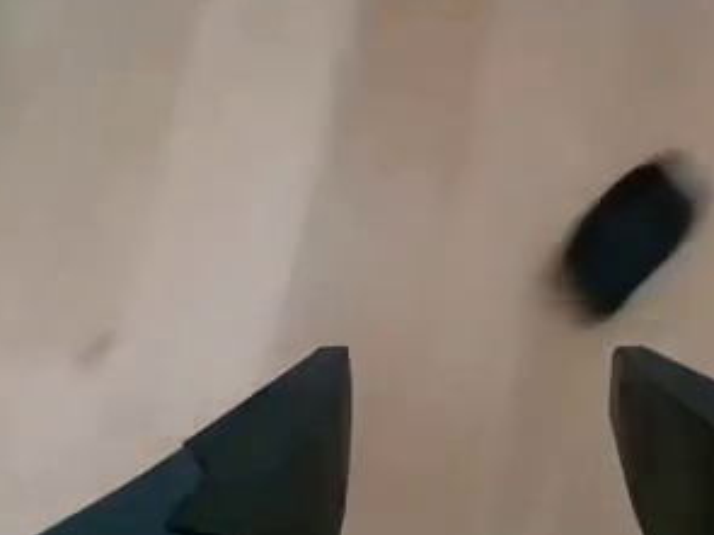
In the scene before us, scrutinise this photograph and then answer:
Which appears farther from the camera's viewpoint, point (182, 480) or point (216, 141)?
point (216, 141)

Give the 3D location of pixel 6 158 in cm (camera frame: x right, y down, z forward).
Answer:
(-10.6, -3.3, 24.4)

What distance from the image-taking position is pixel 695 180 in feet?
0.825

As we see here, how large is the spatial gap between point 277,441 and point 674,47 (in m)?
0.233

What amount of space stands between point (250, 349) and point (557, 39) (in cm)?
14.2

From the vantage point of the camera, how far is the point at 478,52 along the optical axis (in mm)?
255

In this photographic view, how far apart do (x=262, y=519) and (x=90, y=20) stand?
0.731ft

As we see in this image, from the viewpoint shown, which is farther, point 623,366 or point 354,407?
point 354,407

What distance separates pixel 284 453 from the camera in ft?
0.241

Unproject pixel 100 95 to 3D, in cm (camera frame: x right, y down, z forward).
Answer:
(-7.9, -5.3, 24.8)

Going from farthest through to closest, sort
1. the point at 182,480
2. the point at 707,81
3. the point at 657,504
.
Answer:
the point at 707,81, the point at 657,504, the point at 182,480

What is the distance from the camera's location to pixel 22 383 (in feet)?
0.770

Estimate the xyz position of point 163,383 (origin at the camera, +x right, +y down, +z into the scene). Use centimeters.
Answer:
(-5.7, 3.4, 23.6)

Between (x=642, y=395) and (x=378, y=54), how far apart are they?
0.183 metres

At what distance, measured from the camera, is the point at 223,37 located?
0.252m

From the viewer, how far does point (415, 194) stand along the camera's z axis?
0.247 meters

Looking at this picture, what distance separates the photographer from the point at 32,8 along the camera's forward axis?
0.823ft

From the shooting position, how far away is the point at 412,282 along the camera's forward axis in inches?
9.57

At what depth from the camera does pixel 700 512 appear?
0.260ft

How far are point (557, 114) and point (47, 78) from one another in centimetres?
16.2

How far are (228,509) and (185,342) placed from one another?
0.179m

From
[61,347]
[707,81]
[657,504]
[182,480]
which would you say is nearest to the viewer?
[182,480]

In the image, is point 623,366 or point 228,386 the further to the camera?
point 228,386
